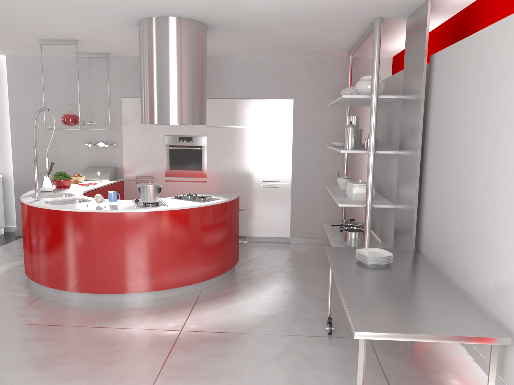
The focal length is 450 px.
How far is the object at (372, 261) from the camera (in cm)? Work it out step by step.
Edge pixels: (356, 257), (392, 258)
Actual size ~ 26.1 cm
Apparent size = sqrt((392 - 356)**2 + (258 - 257)**2) = 36 px
Depth = focal length * actual size / apparent size = 450 * 26.1 / 36 = 326.2 cm
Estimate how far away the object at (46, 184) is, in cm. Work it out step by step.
Edge pixels: (46, 176), (46, 191)
Actual size ~ 17.9 cm
Apparent size = 191 - 176 = 15 px
Depth = focal length * actual size / apparent size = 450 * 17.9 / 15 = 537.0 cm
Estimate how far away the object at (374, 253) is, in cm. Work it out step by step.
Edge pixels: (356, 253), (392, 253)
Actual size ~ 26.2 cm
Apparent size = 392 - 356 = 36 px
Depth = focal length * actual size / apparent size = 450 * 26.2 / 36 = 327.5 cm
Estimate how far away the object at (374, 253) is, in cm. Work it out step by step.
Edge pixels: (356, 252), (392, 253)
Actual size ~ 25.8 cm
Apparent size = sqrt((392 - 356)**2 + (253 - 252)**2) = 36 px
Depth = focal length * actual size / apparent size = 450 * 25.8 / 36 = 322.5 cm
